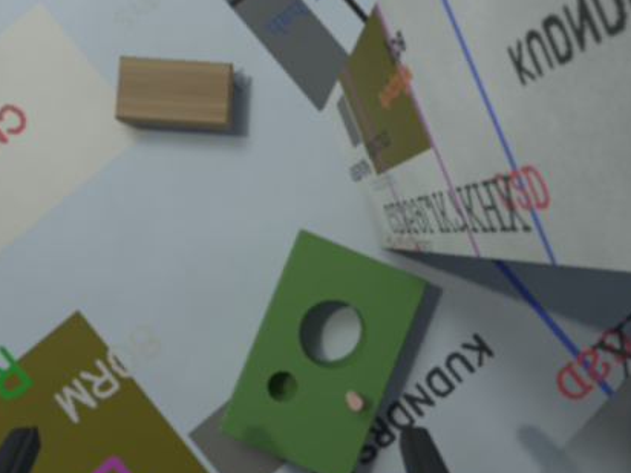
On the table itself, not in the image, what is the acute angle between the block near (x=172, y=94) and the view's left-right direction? 4°
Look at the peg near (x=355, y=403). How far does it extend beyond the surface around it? 0.8 cm
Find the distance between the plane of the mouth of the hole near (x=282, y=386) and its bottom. 1.0 cm
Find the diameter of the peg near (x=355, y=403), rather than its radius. 0.5 cm
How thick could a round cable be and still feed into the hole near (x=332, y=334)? 2.6 cm
